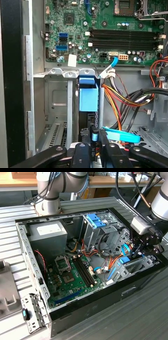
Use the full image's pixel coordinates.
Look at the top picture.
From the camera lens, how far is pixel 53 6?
0.896ft

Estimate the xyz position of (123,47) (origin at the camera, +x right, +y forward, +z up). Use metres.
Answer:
(0.080, 0.284, 0.074)

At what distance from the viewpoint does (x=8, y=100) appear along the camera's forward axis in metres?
0.134

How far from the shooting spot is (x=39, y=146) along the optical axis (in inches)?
8.43

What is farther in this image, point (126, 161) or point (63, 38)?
point (63, 38)

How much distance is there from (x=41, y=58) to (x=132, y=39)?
0.186 metres

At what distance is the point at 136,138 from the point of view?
172 mm

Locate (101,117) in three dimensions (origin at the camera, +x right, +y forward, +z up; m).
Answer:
(0.022, 0.168, -0.041)

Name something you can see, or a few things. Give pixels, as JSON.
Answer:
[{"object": "blue flat cable", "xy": [121, 134]}]

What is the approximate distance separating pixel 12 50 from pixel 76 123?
0.104 meters

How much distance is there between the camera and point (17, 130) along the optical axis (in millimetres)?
138

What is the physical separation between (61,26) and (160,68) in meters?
0.219

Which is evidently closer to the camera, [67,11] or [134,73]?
[67,11]

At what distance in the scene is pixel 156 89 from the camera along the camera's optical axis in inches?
9.59

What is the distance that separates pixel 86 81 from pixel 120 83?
0.592 ft

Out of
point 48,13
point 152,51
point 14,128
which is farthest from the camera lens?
point 152,51

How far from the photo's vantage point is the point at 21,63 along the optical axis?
5.17 inches

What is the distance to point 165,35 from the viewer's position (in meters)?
0.272
